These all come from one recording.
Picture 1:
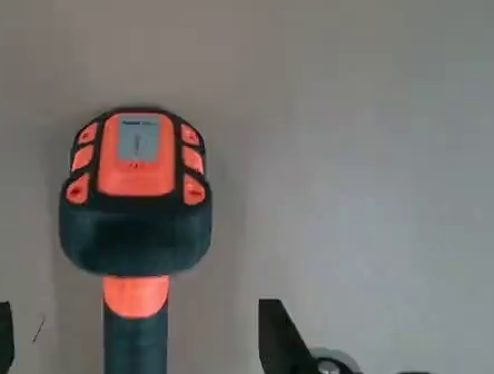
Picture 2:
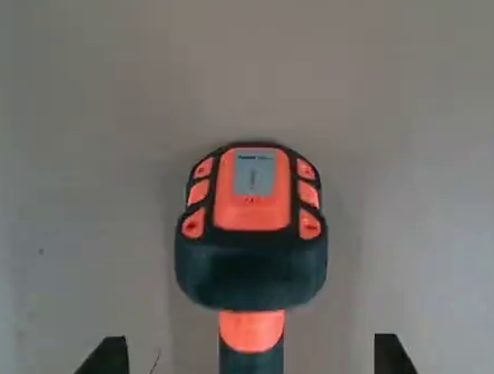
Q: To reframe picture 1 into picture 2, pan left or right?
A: left
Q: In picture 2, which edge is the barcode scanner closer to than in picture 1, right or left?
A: right
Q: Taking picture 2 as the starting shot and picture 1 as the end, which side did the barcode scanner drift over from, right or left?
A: right
